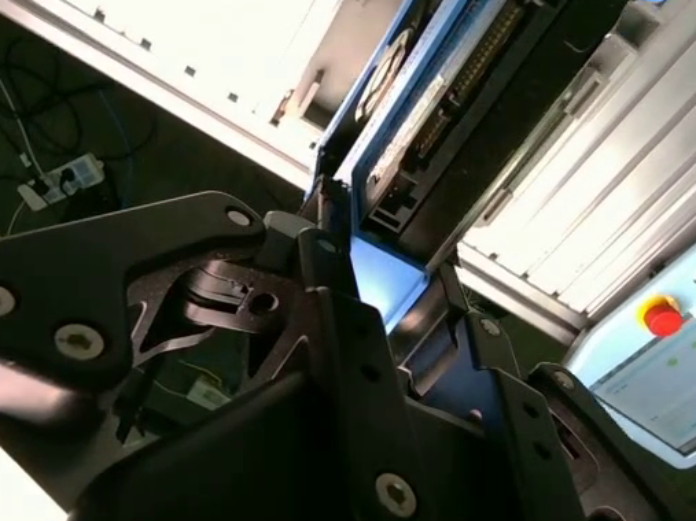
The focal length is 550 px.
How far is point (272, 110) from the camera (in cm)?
45.4
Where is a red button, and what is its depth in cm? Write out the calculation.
Pixel: (665, 320)
Opposite edges: (651, 308), (675, 332)
Size in the image = sqrt((675 - 651)**2 + (332 - 308)**2) = 34 px
Physical size ~ 3.0 cm
Depth = focal length * physical size / size in the image = 550 * 3.0 / 34 = 48.5 cm
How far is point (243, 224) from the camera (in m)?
0.11
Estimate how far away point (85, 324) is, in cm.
7.2
